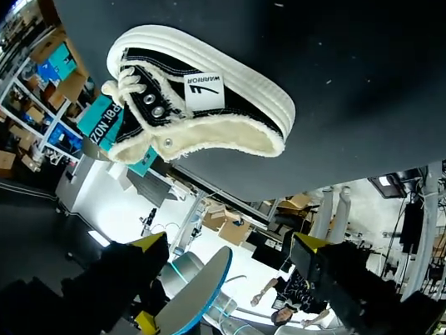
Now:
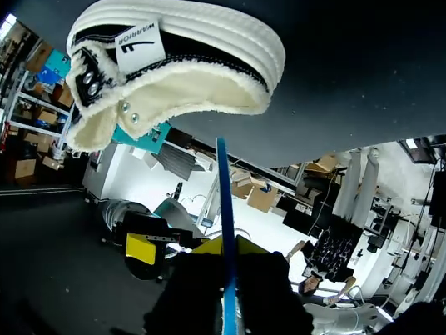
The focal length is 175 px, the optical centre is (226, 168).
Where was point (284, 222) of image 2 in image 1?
[253, 256]
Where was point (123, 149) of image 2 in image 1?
[100, 166]
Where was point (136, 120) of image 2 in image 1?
[169, 145]
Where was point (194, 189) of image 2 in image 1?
[166, 217]
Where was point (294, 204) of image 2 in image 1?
[264, 240]
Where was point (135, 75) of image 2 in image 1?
[200, 114]
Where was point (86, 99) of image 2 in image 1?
[151, 119]
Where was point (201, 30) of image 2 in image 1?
[252, 94]
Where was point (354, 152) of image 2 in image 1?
[327, 191]
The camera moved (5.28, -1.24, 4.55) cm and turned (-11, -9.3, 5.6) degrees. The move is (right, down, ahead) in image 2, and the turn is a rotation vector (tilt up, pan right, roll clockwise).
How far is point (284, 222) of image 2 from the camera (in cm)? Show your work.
Same point in image 1: (253, 256)
Lens distortion: too large to triangulate
Depth by eye ≈ 289.2 cm
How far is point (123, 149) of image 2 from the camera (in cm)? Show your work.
Same point in image 1: (100, 166)
Lens distortion: too large to triangulate
Depth by eye ≈ 335.7 cm
